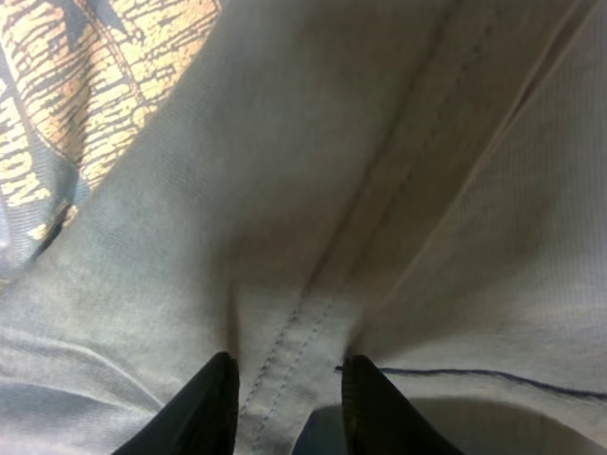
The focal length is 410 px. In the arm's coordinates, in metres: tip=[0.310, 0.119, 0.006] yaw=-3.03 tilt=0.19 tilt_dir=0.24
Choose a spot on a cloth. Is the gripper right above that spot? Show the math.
Cloth: at (395, 191)
Spot straight below the gripper: (293, 353)
Offset right in the picture ≈ 0.020 m
Offset up in the picture ≈ 0.043 m
Picture right, in the arm's axes = (cos(yaw), sin(yaw)) = (cos(-3.03), sin(-3.03)) = (-0.994, -0.111)
Picture up, in the arm's axes = (-sin(yaw), cos(yaw)) = (0.111, -0.994)
Move = offset right × picture right + offset up × picture up = 0.020 × (-0.994, -0.111) + 0.043 × (0.111, -0.994) = (-0.015, -0.045) m
Goal = tip + move = (0.310, 0.119) + (-0.015, -0.045) = (0.295, 0.074) m
Distance to move = √((-0.015)² + (-0.045)²) = 0.047 m
Lined up (within 0.02 m)? 0.047 ≥ 0.02, so no
